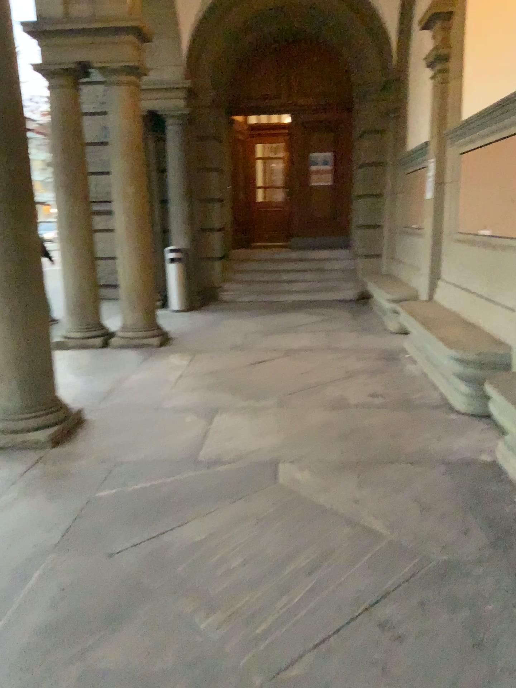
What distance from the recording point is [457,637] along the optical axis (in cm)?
199

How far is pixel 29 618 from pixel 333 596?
1.14 m

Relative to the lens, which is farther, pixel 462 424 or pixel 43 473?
pixel 462 424

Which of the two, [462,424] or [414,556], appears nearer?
[414,556]

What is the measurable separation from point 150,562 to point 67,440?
5.21 feet

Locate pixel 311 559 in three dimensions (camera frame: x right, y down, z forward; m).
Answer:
(0.24, 0.96, 2.46)

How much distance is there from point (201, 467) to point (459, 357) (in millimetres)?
2077

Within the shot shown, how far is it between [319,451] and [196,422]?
3.25ft

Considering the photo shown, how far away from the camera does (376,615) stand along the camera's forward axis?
6.89 feet

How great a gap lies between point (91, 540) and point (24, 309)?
1.77 m

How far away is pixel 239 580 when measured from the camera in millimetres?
2322

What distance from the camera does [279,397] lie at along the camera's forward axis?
15.0 feet

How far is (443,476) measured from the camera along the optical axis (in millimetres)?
3186

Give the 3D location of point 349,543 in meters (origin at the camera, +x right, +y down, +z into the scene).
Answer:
(0.42, 0.93, 2.57)

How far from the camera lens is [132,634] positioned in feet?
6.67

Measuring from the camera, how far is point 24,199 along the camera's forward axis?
368cm

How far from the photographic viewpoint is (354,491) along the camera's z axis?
304 cm

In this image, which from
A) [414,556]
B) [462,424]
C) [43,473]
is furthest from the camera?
[462,424]

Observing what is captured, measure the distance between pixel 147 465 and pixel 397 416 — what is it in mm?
1823

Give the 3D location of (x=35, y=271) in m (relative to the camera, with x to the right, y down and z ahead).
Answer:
(-1.48, -0.43, 3.80)

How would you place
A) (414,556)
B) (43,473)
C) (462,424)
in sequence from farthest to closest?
1. (462,424)
2. (43,473)
3. (414,556)

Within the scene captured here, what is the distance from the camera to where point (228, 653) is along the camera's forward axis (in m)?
1.94
